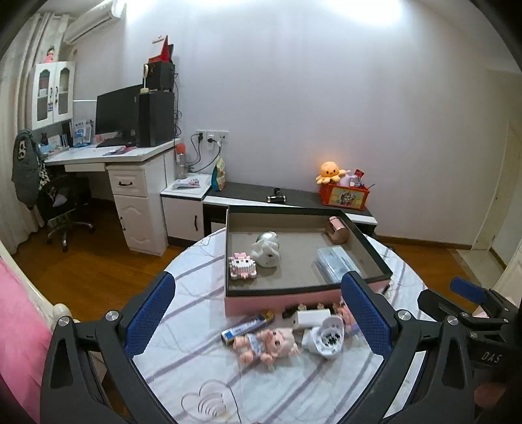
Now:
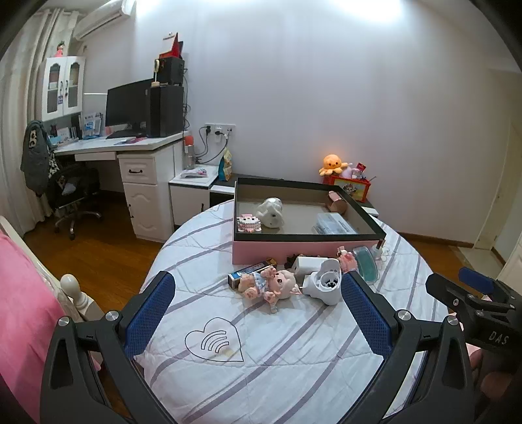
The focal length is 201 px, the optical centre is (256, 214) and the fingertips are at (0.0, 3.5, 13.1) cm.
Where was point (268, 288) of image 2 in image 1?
[265, 350]
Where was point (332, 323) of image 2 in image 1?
[331, 378]
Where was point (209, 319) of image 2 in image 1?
[204, 381]
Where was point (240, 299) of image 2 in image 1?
[235, 358]
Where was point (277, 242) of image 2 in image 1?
[273, 296]
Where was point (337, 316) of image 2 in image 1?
[337, 370]
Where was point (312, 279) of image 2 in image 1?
[312, 337]
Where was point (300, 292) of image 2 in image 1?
[299, 351]
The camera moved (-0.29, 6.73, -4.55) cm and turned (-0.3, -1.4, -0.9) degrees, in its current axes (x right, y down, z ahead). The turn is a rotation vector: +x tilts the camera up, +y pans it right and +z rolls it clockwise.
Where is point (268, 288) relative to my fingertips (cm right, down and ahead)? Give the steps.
Match in image 1: (265, 350)
Lens distortion: too large to triangulate
Estimated depth ≈ 25.1 cm
Right of the camera ≈ 1.6 cm
Down from the camera ≈ 9.7 cm
Offset = (right, down, depth) - fingertips = (1.6, 9.7, 25.1) - (0.0, 3.5, 13.1) = (1.6, 6.2, 12.0) cm
Between the fingers? no
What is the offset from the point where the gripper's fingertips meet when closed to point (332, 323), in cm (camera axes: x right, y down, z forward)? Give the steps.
Match in image 1: (331, 378)
Lens distortion: too large to triangulate
Estimated depth ≈ 22.4 cm
Right of the camera ≈ 10.1 cm
Down from the camera ≈ 14.4 cm
Offset = (right, down, depth) - fingertips = (10.1, 14.4, 22.4) - (0.0, 3.5, 13.1) = (10.1, 10.9, 9.3) cm
Between the fingers? no
